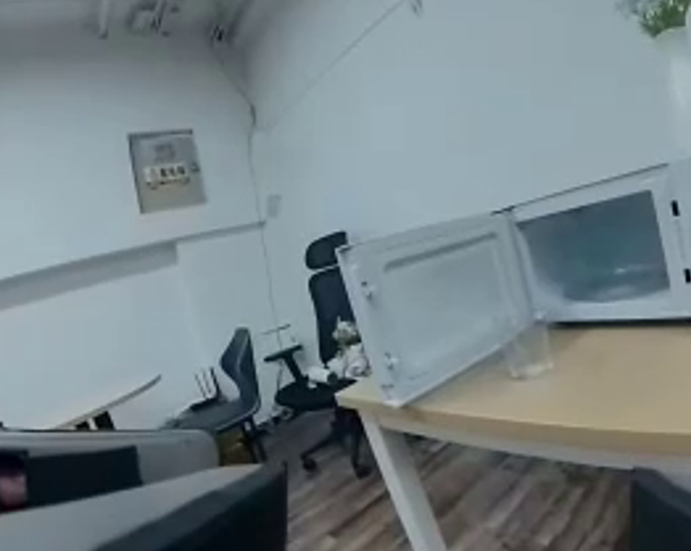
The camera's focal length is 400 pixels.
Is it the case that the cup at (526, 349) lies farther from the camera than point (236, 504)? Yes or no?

Yes.

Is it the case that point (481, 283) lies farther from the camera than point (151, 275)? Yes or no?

No.

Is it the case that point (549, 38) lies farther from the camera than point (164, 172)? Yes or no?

No.

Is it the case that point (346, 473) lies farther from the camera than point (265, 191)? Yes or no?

No.

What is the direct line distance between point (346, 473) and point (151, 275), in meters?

1.8 metres.

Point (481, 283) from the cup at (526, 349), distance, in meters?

0.2 metres.

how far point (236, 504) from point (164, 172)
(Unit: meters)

3.1 metres.

